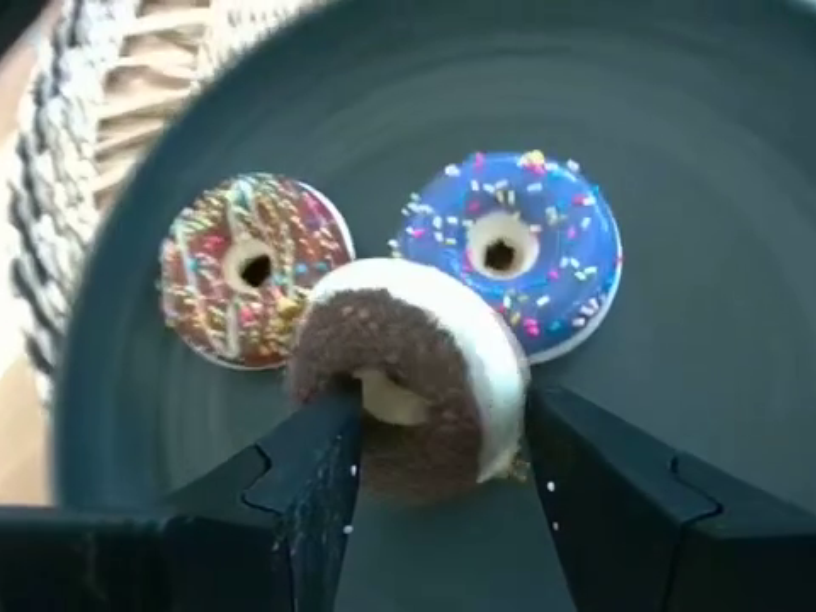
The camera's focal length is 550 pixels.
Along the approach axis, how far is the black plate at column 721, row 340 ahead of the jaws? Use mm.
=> 16 mm
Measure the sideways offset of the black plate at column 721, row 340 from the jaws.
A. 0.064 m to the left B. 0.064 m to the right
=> B
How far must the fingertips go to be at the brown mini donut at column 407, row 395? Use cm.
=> 1.3 cm
